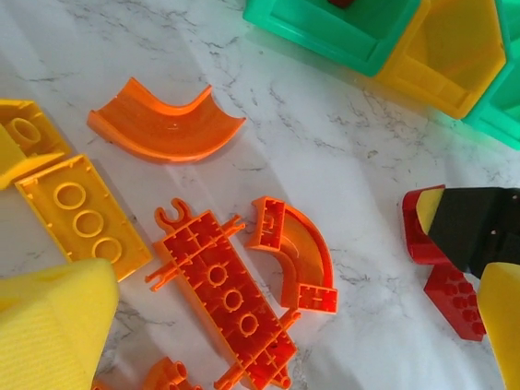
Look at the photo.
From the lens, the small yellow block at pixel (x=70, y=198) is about 17 cm away.
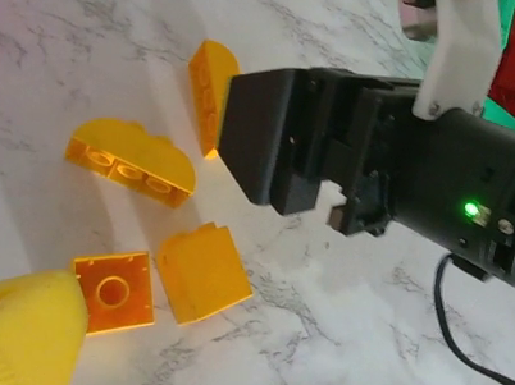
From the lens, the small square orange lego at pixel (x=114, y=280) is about 21 cm away.
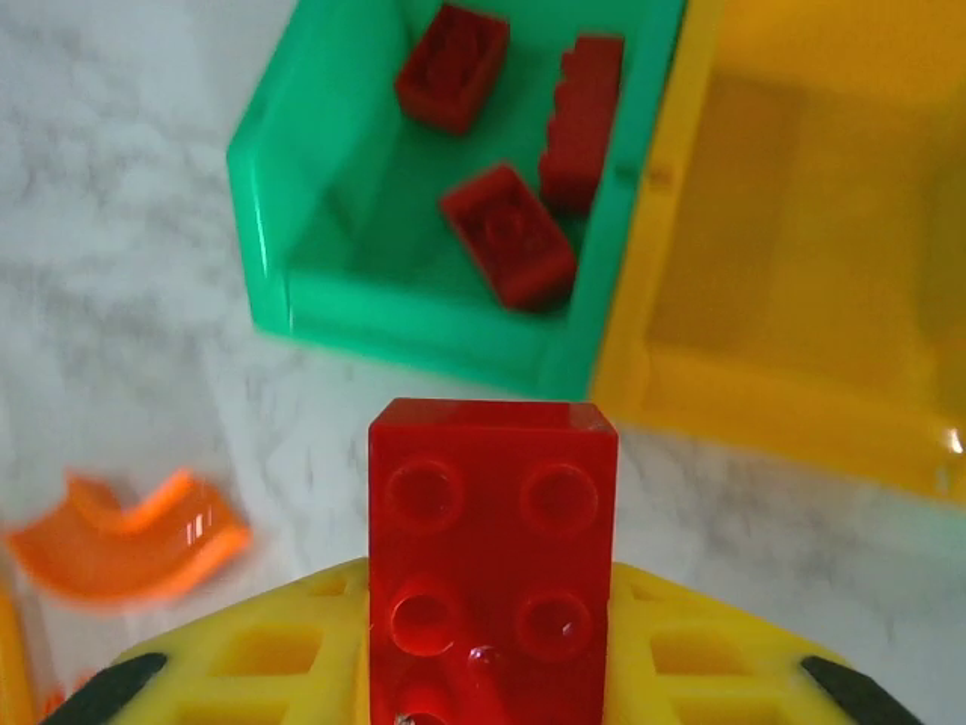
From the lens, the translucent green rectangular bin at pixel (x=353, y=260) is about 24 cm away.
